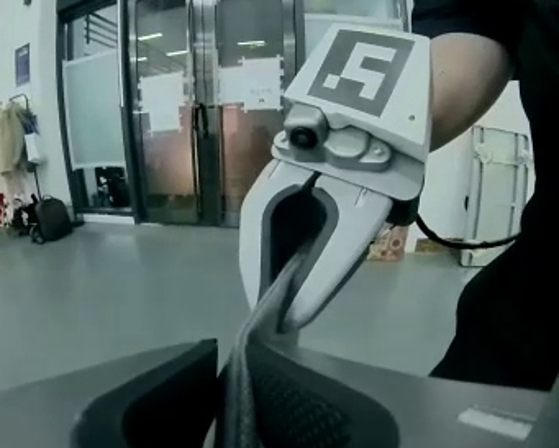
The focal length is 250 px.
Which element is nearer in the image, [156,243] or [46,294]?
[46,294]

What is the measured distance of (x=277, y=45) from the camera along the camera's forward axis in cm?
158.9

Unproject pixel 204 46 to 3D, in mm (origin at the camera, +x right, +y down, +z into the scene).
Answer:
(-523, -1355, 1581)

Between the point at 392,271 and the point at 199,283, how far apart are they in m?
1.21

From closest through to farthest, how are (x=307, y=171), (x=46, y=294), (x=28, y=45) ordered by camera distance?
(x=307, y=171), (x=46, y=294), (x=28, y=45)

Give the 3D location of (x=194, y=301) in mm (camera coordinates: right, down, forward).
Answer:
(-422, 395, 1171)

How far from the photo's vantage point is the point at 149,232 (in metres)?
1.92

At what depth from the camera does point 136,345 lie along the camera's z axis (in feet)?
2.80

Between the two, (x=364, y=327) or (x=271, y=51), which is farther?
(x=271, y=51)

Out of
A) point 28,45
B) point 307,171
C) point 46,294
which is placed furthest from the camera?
point 28,45

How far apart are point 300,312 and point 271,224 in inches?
2.51

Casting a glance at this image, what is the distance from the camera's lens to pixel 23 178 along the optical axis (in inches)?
63.06

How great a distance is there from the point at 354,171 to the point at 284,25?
6.452 feet

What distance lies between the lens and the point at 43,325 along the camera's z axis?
0.80 meters

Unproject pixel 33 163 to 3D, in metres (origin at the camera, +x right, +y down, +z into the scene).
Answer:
(-2.028, -0.525, 1.428)

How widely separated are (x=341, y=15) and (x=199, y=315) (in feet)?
7.22

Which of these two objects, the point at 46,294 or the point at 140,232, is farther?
the point at 140,232

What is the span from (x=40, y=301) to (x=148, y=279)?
642mm

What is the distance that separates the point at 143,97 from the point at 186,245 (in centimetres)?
129.3

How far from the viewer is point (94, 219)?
205.2 cm

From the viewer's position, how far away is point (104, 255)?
58.36 inches

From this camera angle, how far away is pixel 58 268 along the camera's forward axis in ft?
4.09

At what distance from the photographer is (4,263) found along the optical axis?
1.15m
